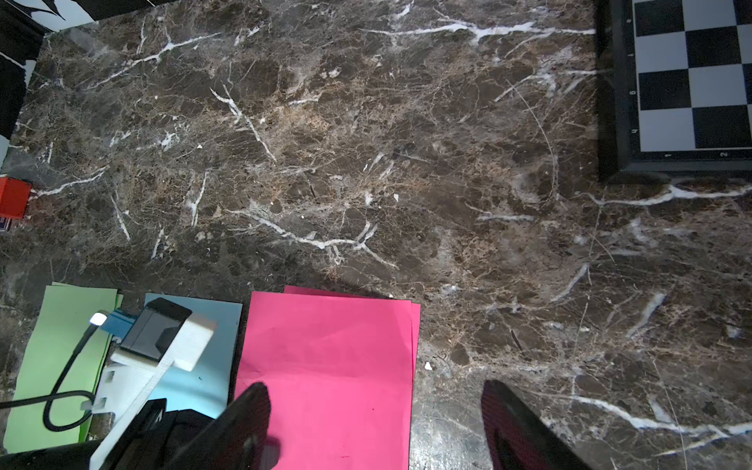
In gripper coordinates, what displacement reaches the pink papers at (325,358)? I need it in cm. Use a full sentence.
Go 4.1 centimeters to the left, 9.5 centimeters down and 9.6 centimeters forward.
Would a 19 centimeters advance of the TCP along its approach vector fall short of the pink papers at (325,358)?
nope
